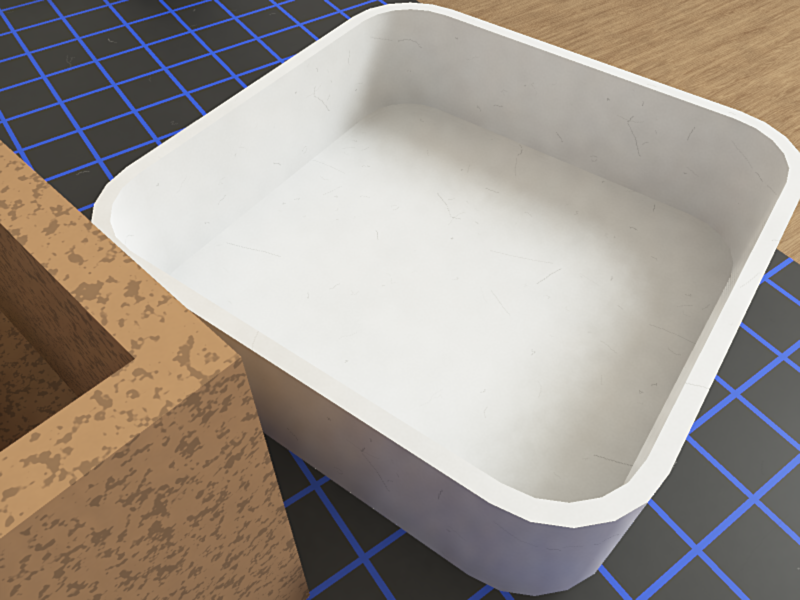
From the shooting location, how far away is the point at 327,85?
297mm

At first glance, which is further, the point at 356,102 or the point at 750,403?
the point at 356,102

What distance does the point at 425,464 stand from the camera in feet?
0.541

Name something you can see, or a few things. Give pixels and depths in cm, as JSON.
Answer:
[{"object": "bin", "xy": [468, 274], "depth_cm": 26.9}]

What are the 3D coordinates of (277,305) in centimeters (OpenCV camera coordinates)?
(-4.7, 0.2, 25.7)

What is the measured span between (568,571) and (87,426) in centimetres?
13.6

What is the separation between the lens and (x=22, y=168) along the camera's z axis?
12.7 cm

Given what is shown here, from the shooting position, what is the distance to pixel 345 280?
0.266m

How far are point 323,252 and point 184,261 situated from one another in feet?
0.182

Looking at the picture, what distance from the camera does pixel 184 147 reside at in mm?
242

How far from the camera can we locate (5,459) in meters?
0.090

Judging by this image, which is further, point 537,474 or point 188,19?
point 188,19

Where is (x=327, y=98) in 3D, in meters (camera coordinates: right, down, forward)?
(-0.032, -0.090, 0.301)

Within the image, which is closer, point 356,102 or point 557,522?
point 557,522

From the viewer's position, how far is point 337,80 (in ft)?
0.988

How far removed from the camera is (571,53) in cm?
28.3

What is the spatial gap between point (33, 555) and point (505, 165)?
261 mm

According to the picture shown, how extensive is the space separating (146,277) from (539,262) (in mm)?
191
